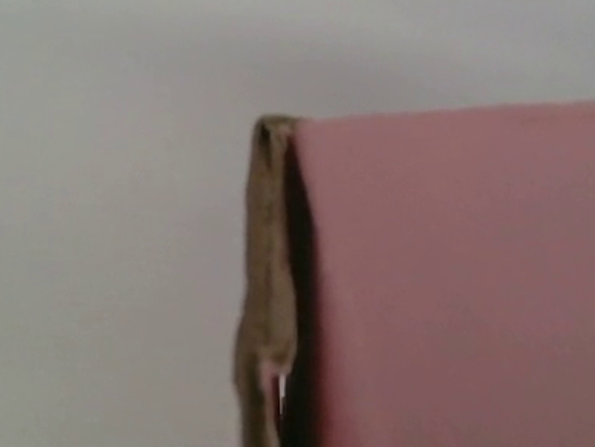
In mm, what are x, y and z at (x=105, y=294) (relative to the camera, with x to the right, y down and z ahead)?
(-87, 32, 270)

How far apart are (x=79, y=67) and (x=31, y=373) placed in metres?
0.167

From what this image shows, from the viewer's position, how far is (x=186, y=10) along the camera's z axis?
1.204ft

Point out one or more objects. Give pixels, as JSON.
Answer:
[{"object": "paper box", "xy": [524, 371]}]

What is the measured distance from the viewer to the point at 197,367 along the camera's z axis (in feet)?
0.873

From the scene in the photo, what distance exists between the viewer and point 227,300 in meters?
0.286

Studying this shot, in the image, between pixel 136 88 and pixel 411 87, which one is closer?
pixel 136 88

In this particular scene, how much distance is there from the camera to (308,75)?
37.1cm

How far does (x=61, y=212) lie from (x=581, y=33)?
40.2 centimetres

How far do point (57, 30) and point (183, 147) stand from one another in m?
0.098

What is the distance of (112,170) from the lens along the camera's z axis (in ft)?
0.987

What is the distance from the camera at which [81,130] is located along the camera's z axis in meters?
0.306

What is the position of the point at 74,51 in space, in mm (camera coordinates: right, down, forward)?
(-121, -93, 329)

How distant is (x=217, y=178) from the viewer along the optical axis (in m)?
0.316

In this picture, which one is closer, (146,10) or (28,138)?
(28,138)

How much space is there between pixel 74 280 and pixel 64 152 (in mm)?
69

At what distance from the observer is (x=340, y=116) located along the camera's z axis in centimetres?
36.2
